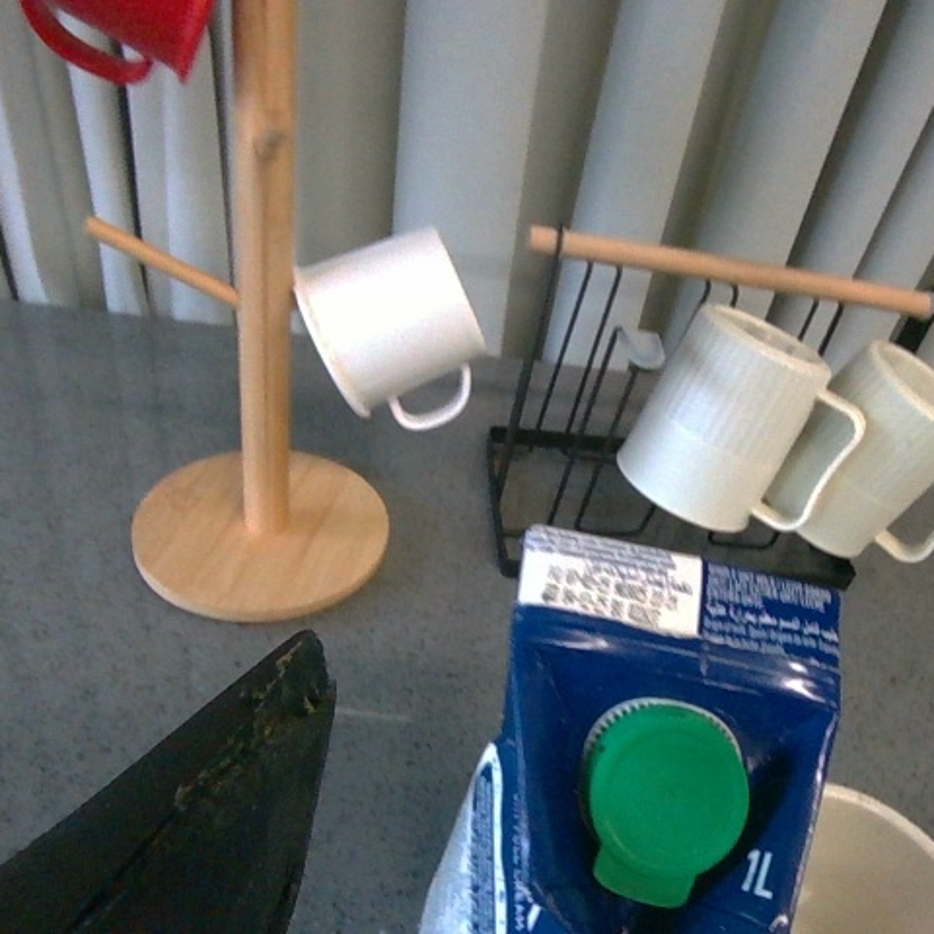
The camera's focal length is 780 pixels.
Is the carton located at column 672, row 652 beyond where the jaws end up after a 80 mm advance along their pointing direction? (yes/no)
No
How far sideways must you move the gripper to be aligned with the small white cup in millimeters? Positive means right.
-86
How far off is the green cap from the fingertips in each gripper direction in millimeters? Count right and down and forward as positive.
(9, 52, 15)
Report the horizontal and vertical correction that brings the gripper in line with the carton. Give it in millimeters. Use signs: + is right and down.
(11, 36)
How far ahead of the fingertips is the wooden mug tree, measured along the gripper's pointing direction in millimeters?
260
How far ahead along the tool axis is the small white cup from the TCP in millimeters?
248
